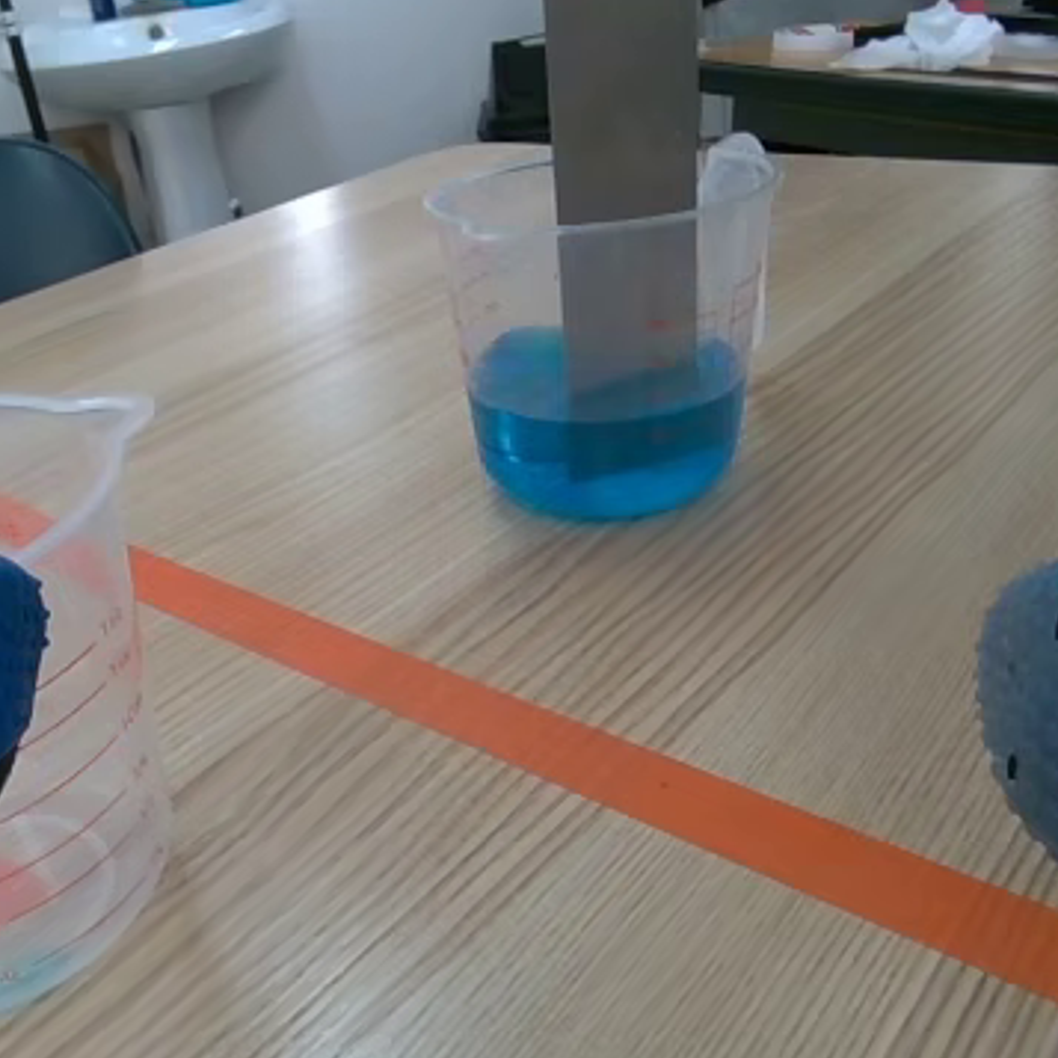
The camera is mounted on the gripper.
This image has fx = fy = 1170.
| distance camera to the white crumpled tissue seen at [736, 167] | 315mm |
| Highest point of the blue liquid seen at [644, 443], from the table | 51mm |
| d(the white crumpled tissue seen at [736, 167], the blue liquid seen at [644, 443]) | 80mm |
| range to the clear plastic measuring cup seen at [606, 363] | 298mm |
